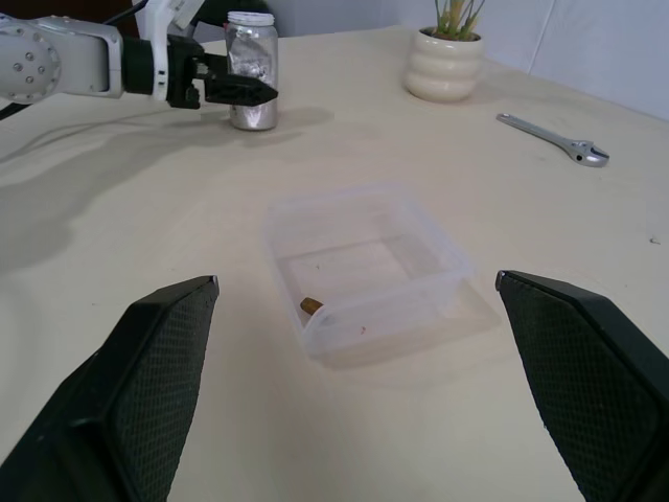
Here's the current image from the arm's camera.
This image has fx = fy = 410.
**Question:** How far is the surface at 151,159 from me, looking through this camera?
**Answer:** around 38.5 cm

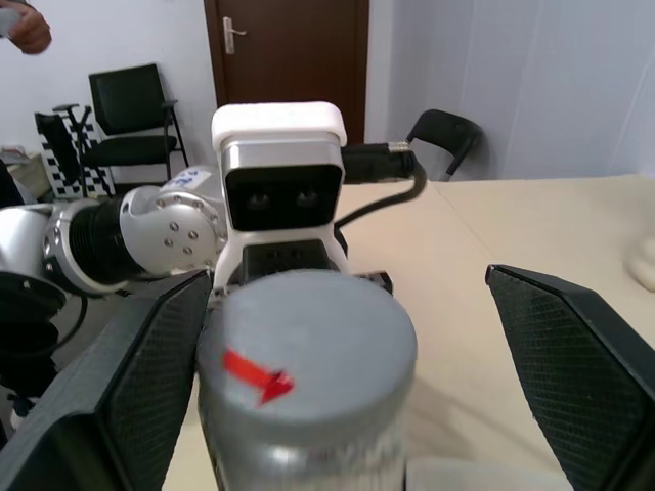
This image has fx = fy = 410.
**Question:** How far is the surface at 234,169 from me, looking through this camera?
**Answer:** around 13.0 cm

